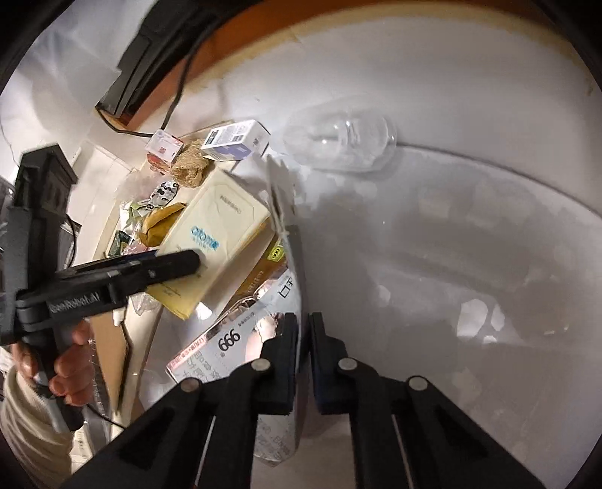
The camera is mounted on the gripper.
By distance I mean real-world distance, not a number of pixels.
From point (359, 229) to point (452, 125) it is 0.102 meters.
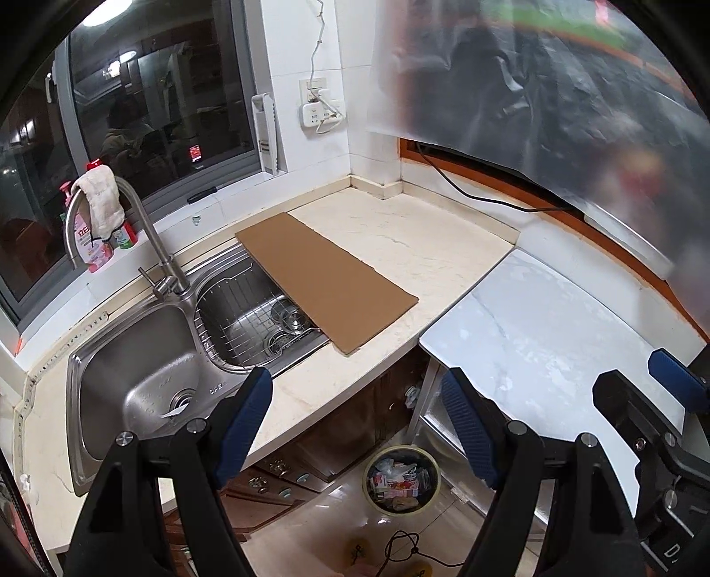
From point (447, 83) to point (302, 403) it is 0.665 meters.
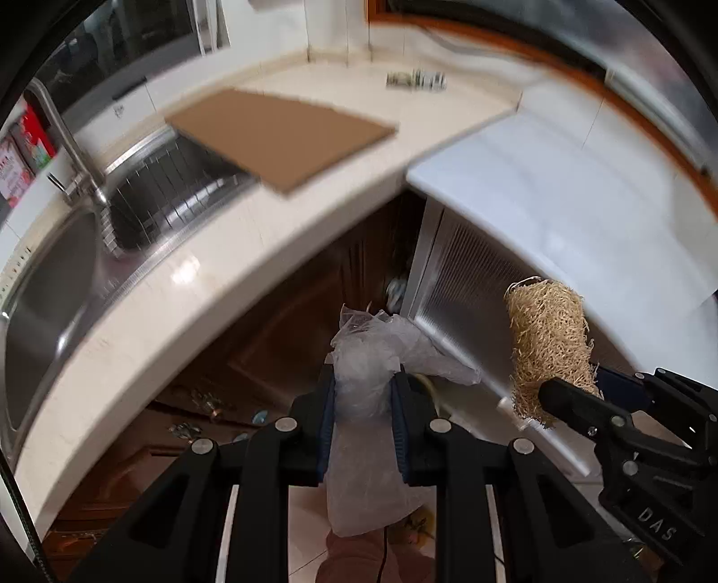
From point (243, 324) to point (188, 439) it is 0.193 meters.
